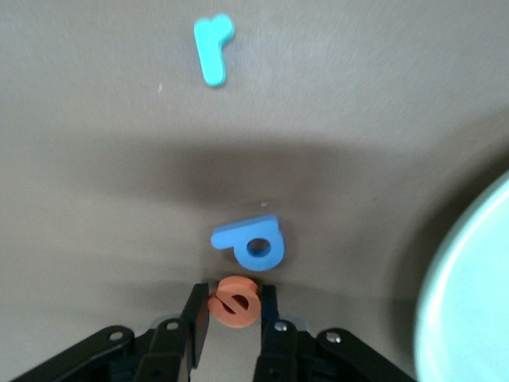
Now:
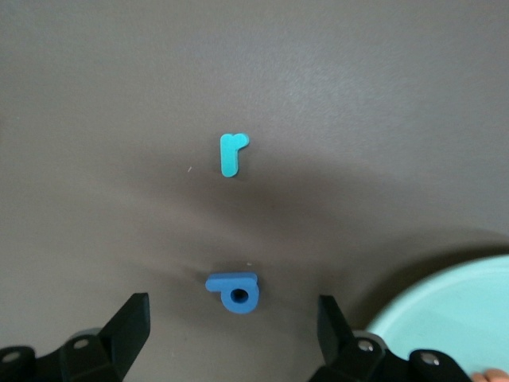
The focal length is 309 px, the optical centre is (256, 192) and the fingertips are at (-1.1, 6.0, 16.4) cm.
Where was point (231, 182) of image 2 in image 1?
[221, 97]
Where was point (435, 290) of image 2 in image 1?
out of view
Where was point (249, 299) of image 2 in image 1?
[272, 250]
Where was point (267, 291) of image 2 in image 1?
[294, 236]
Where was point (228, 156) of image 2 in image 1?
[210, 55]
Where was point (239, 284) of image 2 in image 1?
[255, 232]
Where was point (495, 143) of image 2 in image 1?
out of view
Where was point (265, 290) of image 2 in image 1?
[291, 234]
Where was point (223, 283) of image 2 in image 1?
[235, 235]
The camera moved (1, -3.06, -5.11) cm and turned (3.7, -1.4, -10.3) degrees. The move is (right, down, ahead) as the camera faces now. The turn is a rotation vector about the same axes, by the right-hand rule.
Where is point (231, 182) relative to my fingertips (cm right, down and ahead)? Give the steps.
Match in image 1: (221, 97)
Lens distortion: small
With the camera's turn undone = (221, 97) rotated by (-3.7, 1.4, 10.3) degrees = (245, 115)
Shift in y = 115 − 182 = -67 px
Pixels from centre = 115 − 192 = -77 px
Depth = (focal length × move down − pixels from centre × move ahead) ÷ shift = (309 × (-3.06) − (-77) × (-5.11)) ÷ (-67) = (-945.54 − 393.47) ÷ (-67) = -1339.01 ÷ (-67) = 20.0 cm
Right of the camera = (x − centre x) × depth ÷ focal length = (231 − 256) × 20.0 ÷ 309 = -1.6 cm
Down from the camera = (y − centre y) × depth ÷ focal length = (182 − 192) × 20.0 ÷ 309 = -0.6 cm
From the fingertips = (right, down, depth) − fingertips = (-1.6, -0.6, 20.0) − (-1.1, 6.0, 16.4) = (-0.5, -6.6, 3.6) cm
Between the fingers? no
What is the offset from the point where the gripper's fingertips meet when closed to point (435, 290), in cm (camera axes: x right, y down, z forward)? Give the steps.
Match in image 1: out of view, so can't triangulate
Depth ≈ 16.5 cm
Right of the camera ≈ 9.7 cm
Down from the camera ≈ 5.3 cm
From the fingertips = (right, down, depth) − fingertips = (9.7, 5.3, 16.5) − (-1.1, 6.0, 16.4) = (10.8, -0.7, 0.1) cm
Between the fingers? no
